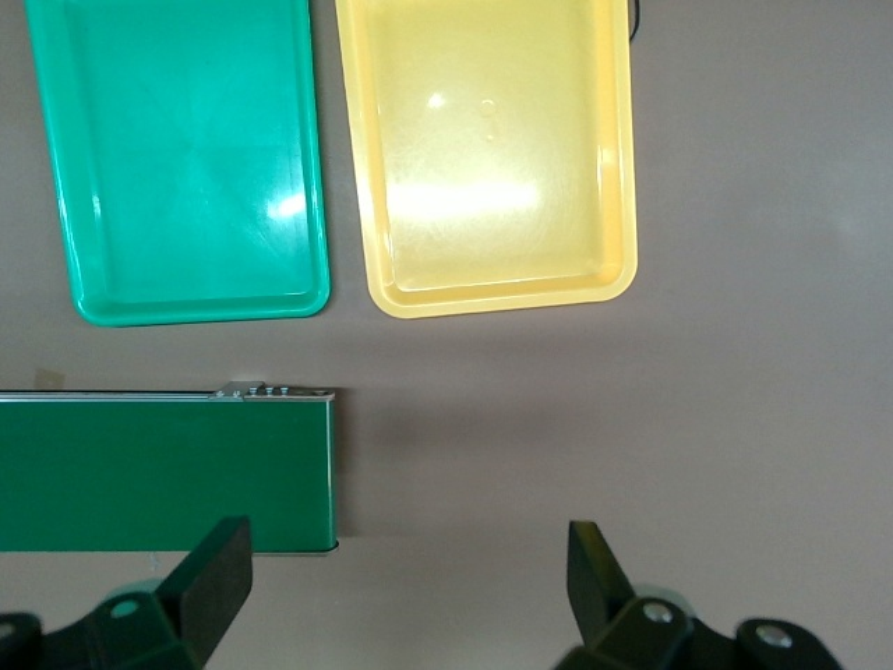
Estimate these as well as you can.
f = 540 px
What's the gripper-frame vertical offset between the gripper's line and the yellow tray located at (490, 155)? Reply in plain English.
Just 19.5 centimetres up.
Horizontal alignment with the yellow tray requires moving which way, left or right? Reply in plain English.
right
Where along the depth axis is the yellow tray, counting from the camera? Reply in plain English.
Roughly 53.4 centimetres from the viewpoint.
